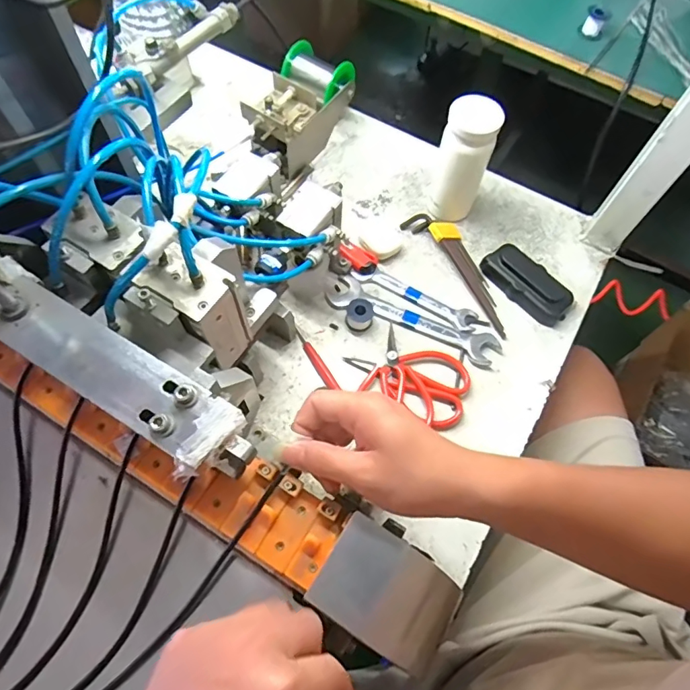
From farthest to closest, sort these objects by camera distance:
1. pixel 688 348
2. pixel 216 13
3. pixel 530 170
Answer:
pixel 530 170
pixel 688 348
pixel 216 13

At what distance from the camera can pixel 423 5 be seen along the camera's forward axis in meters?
0.566

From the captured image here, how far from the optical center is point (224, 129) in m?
0.649

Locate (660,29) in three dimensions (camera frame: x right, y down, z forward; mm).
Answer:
(357, -357, 547)

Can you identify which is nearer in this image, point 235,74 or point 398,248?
point 398,248

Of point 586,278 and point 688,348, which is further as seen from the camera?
point 688,348

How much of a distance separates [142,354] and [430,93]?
5.237 feet

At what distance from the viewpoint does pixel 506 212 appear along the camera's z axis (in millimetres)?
610

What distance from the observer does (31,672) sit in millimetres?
285

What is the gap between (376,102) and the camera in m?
1.612

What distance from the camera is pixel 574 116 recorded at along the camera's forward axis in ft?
2.956

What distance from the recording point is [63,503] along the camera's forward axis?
1.077 ft

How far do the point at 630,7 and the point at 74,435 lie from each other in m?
0.734

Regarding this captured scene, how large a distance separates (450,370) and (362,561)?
26.0 cm

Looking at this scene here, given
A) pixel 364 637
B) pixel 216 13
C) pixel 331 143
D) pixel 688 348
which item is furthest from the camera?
pixel 688 348

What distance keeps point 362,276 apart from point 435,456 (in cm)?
30.3

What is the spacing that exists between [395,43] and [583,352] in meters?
1.457

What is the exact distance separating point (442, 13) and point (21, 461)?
61.7 cm

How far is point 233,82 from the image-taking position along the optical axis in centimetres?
69.1

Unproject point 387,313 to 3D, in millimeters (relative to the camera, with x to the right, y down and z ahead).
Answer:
(47, -35, 535)

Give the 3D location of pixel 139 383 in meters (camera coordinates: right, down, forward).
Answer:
(-0.117, 0.022, 0.275)

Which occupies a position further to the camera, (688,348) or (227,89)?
(688,348)

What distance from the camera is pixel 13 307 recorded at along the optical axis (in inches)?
11.28
